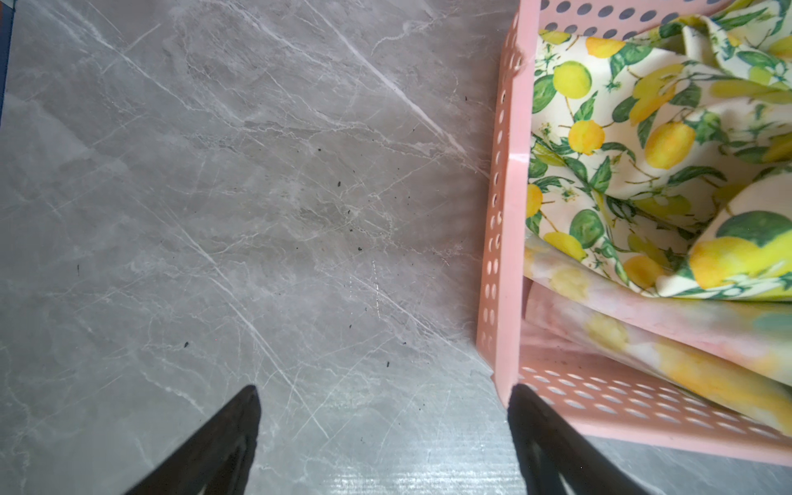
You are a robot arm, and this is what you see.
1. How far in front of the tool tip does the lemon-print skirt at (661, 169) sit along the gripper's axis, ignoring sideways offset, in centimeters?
The lemon-print skirt at (661, 169): 12.6 cm.
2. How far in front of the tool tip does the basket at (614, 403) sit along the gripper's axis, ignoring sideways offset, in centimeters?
The basket at (614, 403): 3.8 cm.
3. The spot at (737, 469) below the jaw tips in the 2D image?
Yes.
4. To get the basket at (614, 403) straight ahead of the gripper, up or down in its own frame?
It's down.
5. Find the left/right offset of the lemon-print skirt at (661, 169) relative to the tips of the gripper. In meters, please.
Looks like 0.186 m to the right.
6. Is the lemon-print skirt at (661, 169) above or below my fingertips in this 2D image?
In the 2D image, the lemon-print skirt at (661, 169) is above the fingertips.
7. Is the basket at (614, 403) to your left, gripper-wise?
No
